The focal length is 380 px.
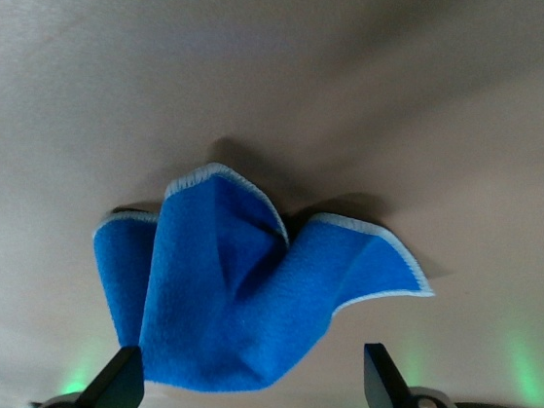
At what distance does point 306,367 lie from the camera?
434mm

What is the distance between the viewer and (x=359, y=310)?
0.297 meters

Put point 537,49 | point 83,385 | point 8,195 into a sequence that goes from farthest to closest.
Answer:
point 83,385
point 8,195
point 537,49

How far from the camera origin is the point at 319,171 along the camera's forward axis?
186mm

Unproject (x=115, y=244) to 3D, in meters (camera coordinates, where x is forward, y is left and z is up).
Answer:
(0.224, 0.093, -0.024)

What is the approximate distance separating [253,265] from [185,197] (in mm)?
52

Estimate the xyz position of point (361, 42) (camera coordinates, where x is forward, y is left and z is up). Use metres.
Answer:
(0.134, -0.032, 0.057)

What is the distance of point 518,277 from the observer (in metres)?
0.231

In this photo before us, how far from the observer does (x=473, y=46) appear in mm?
129

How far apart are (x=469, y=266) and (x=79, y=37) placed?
0.779ft

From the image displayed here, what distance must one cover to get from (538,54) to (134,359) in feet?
0.594

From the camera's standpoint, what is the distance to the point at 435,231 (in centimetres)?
20.8

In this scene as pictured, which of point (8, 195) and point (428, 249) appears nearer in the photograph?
point (428, 249)

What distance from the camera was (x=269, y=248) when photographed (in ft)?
0.675

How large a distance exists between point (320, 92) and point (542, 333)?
0.901 feet

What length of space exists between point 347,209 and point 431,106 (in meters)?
0.074

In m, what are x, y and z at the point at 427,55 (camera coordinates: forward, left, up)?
(0.133, -0.055, 0.053)

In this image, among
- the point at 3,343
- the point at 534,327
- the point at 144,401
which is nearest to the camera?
the point at 534,327

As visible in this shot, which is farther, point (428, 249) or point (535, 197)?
point (428, 249)

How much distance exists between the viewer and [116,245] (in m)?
0.224

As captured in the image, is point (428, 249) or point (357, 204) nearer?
point (357, 204)

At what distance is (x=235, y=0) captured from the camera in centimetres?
12.9

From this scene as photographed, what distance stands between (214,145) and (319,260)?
0.078m
